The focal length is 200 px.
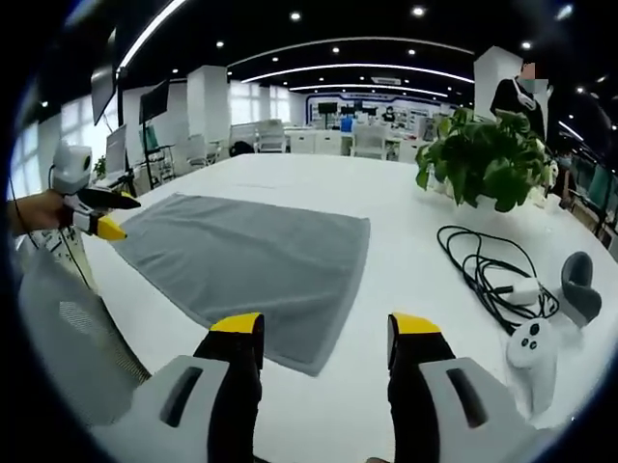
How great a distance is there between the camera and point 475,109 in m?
2.363

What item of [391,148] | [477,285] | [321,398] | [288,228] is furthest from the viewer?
[391,148]

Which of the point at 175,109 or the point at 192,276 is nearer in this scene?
the point at 192,276

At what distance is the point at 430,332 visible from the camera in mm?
76

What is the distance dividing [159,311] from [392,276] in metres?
0.352

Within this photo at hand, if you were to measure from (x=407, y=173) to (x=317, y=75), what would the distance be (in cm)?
617.1

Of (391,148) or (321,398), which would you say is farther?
(391,148)

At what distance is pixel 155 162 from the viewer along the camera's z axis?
1.782m

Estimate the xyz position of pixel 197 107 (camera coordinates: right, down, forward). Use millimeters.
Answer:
(-2662, -2550, 3274)

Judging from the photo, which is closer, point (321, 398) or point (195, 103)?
point (321, 398)

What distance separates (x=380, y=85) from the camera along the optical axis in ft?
16.424

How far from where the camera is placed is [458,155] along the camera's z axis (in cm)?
37.3

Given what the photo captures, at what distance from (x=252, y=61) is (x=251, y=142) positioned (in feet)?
9.889

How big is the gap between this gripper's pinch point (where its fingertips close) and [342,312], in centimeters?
11.9

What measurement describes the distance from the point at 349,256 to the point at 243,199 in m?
0.369

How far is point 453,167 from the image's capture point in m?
0.383

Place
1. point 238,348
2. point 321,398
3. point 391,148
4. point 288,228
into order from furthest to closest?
point 391,148 → point 288,228 → point 321,398 → point 238,348

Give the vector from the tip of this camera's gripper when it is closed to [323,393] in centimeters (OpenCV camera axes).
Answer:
(-0.9, 10.3, 1.7)

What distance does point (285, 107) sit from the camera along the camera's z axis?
18.803ft

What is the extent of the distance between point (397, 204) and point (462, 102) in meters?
6.431

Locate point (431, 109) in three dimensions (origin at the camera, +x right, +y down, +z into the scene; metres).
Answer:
(3.440, -3.616, 4.932)

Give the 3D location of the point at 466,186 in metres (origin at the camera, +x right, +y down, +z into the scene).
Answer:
(0.311, -0.083, 0.349)

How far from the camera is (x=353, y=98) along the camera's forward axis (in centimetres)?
541.7

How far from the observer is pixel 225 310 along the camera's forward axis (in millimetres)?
229

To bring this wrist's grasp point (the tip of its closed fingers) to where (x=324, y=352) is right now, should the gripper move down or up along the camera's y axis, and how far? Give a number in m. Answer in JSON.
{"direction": "down", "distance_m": 0.079}

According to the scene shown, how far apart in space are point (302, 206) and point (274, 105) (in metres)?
6.690

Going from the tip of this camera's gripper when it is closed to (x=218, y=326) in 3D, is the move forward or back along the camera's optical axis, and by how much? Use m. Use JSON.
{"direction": "back", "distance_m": 0.050}
